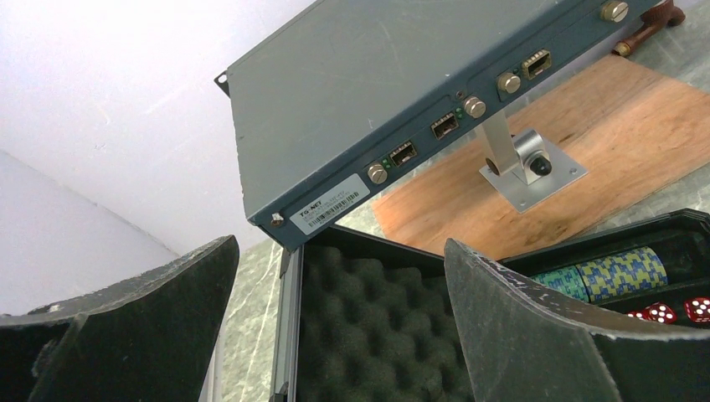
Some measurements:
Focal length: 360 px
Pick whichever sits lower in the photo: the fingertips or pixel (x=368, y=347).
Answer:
Pixel (x=368, y=347).
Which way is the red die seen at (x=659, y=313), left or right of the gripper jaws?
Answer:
Right.
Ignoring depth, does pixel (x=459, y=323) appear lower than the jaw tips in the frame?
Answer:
Yes.
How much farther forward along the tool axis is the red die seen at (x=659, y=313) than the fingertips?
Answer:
Approximately 5.1 centimetres.
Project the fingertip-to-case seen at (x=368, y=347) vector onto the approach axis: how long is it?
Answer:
Approximately 1.7 centimetres.
